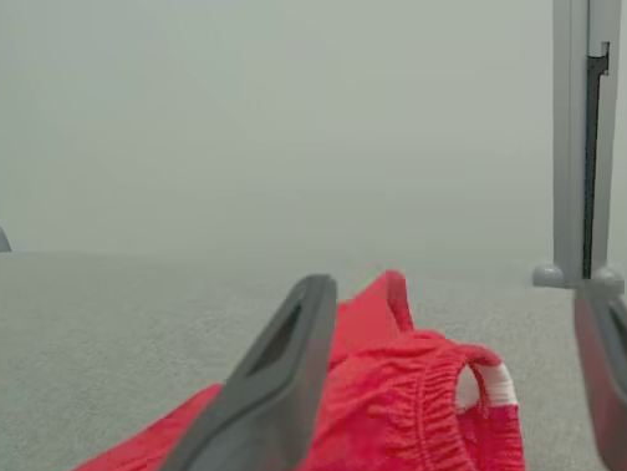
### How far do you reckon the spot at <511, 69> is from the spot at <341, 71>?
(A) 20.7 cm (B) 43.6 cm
A

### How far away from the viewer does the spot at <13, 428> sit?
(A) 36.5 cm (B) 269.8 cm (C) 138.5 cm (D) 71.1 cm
A

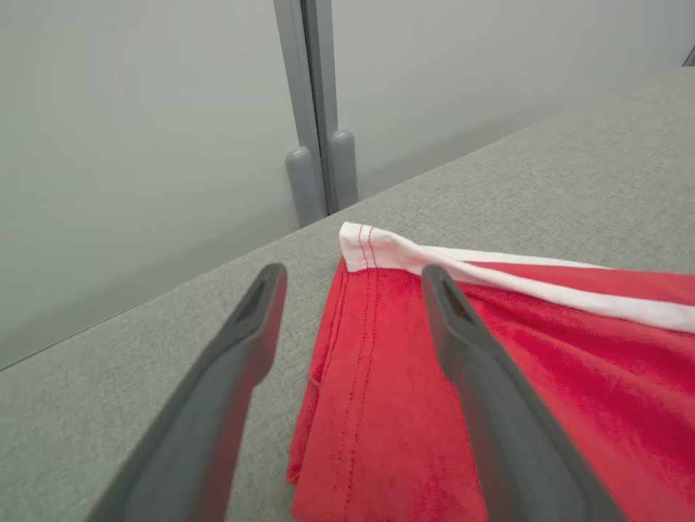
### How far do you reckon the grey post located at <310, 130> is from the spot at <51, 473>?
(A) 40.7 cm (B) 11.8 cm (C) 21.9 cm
A

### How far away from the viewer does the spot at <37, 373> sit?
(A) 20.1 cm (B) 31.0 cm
A

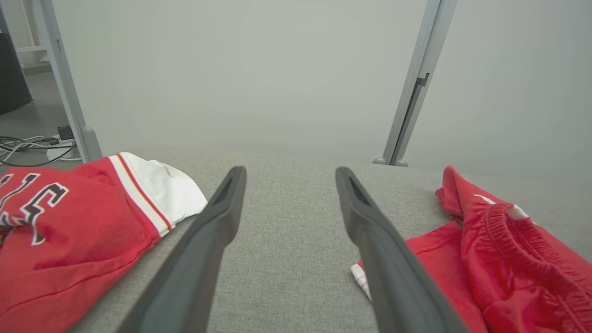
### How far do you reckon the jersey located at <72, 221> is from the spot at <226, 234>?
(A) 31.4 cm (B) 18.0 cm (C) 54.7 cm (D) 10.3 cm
B

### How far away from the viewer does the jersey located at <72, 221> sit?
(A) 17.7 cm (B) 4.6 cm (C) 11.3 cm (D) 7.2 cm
A

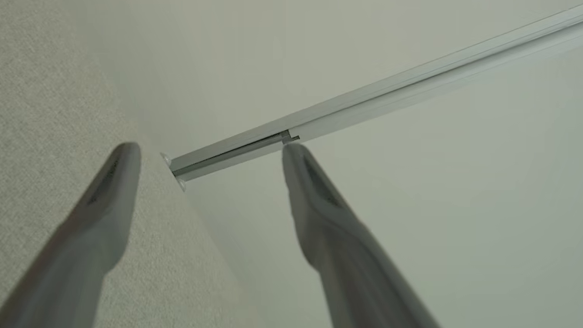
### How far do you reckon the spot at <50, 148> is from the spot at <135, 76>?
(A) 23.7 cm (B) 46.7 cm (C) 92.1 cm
B

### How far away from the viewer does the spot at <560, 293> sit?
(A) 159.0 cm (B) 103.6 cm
B

